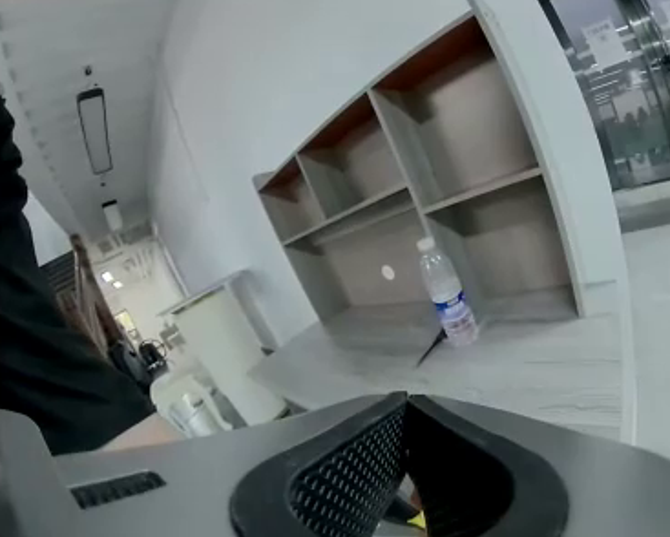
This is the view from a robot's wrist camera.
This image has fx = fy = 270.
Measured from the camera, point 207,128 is 4.6 ft away.
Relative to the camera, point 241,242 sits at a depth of 5.2 ft.
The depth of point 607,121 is 5.2 ft.
